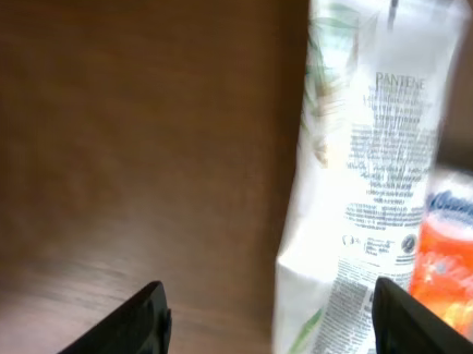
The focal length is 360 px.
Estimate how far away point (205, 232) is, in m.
0.206
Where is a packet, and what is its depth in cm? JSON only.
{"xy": [388, 24], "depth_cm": 13.5}
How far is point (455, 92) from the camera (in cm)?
16.2
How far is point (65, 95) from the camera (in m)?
0.201
